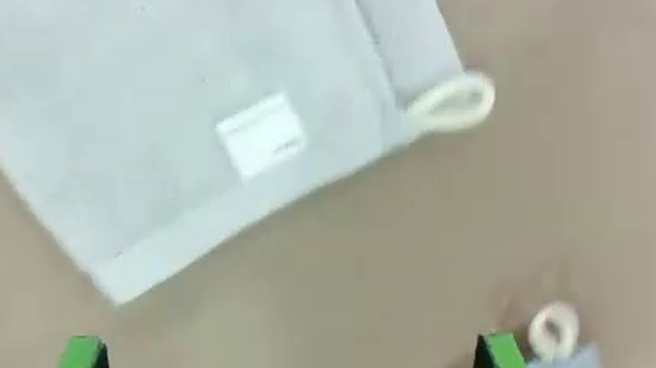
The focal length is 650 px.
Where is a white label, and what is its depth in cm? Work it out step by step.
Location: (260, 136)
Edge pixels: (228, 153), (298, 118)
Apparent size = sqrt((298 - 228)^2 + (153 - 118)^2) = 78 px
True size ≈ 3.3 cm
Depth = focal length * true size / apparent size = 650 * 3.3 / 78 = 27.5 cm
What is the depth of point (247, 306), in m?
0.303
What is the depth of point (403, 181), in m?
0.281
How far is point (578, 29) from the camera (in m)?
0.257
